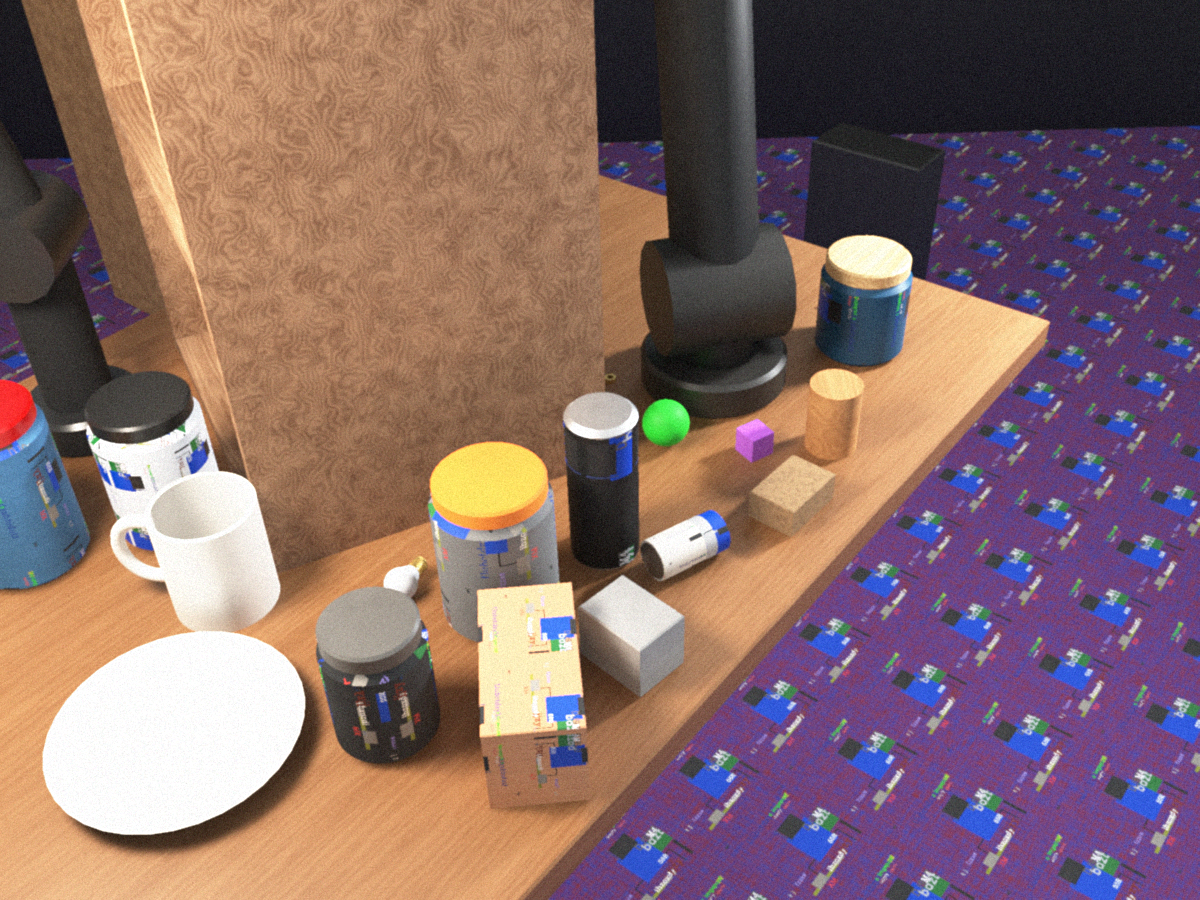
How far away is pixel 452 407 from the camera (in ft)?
3.051

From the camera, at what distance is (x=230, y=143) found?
0.741m

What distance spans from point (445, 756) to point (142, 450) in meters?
0.322

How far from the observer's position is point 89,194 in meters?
2.802

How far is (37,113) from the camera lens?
3549 mm

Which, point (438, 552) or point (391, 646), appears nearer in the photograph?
point (391, 646)

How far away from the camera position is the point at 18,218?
36.75 inches

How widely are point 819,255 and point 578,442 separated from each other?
21.43 inches

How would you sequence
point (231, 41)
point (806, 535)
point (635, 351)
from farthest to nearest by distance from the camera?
1. point (635, 351)
2. point (806, 535)
3. point (231, 41)

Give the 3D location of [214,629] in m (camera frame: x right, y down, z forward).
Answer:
(-0.279, 0.130, 0.889)

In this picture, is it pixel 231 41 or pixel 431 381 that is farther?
pixel 431 381

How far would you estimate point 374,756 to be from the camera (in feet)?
2.580

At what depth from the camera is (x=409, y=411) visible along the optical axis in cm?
91.3

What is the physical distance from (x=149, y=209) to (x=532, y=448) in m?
0.420

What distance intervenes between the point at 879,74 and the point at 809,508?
283.6cm

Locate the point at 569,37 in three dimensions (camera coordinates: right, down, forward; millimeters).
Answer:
(-20, -271, 806)

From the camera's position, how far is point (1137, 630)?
6.725 feet
